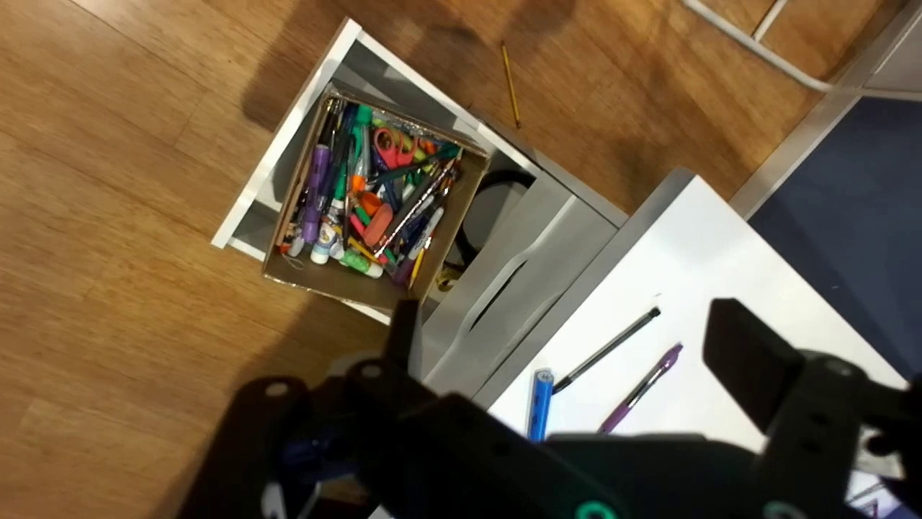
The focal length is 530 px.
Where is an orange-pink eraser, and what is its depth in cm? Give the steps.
Pixel: (378, 224)
Edges: (366, 243), (390, 207)
Apparent size = √((390 - 366)² + (243 - 207)²) = 43 px
True size ≈ 5.6 cm
Distance from the camera = focal length · true size / apparent size = 530 · 5.6 / 43 = 69.0 cm
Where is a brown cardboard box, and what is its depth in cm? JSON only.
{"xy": [353, 284], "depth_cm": 69.4}
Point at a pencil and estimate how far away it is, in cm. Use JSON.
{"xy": [511, 86], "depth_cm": 114.0}
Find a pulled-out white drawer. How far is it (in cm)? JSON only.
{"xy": [262, 178], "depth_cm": 66.6}
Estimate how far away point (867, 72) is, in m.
1.191
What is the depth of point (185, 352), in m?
1.255
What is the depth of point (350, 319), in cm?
131.7
